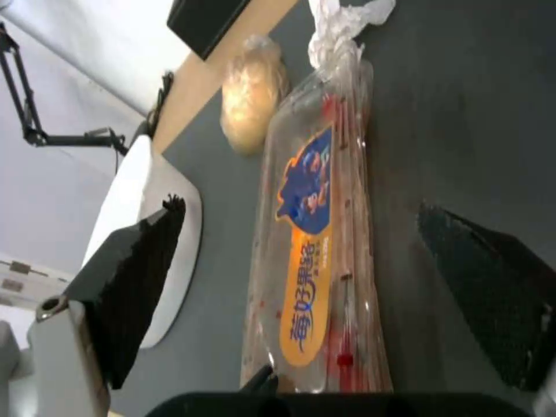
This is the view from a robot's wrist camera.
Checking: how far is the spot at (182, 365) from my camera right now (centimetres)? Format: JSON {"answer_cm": 32.7}
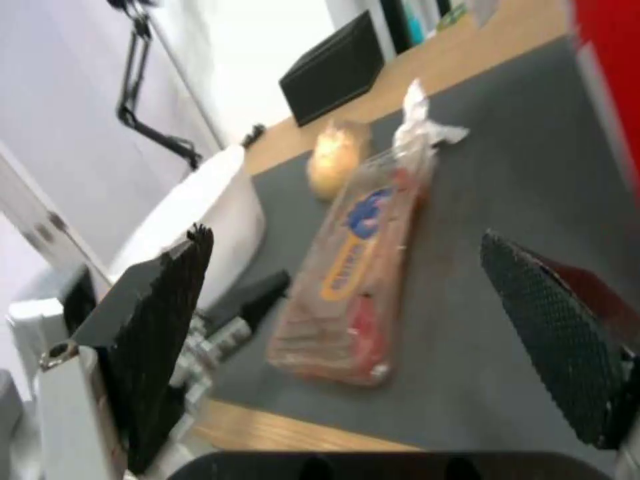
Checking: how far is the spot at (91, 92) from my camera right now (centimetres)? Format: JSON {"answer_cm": 101.4}
